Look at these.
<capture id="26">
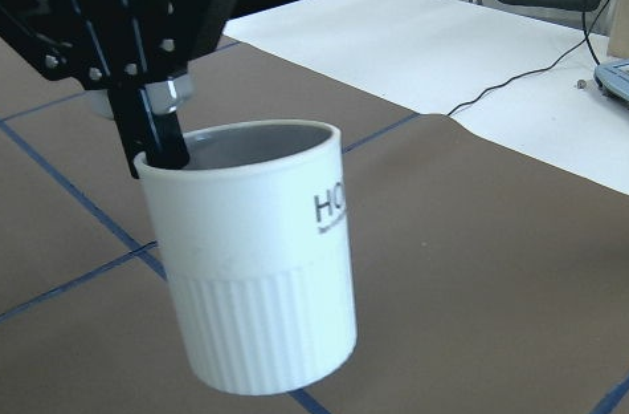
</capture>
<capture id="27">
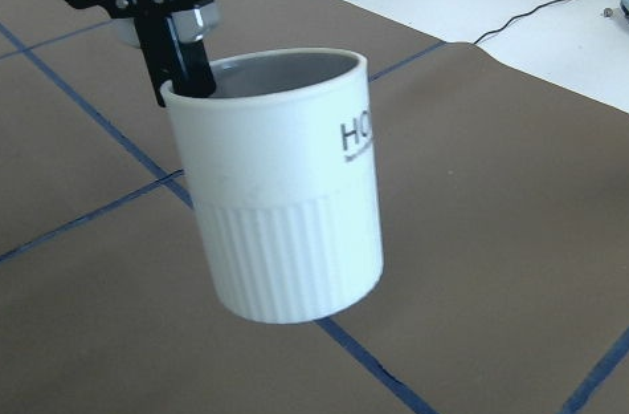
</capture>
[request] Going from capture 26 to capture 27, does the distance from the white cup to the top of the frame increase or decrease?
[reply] decrease
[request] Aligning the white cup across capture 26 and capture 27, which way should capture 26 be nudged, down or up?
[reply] up
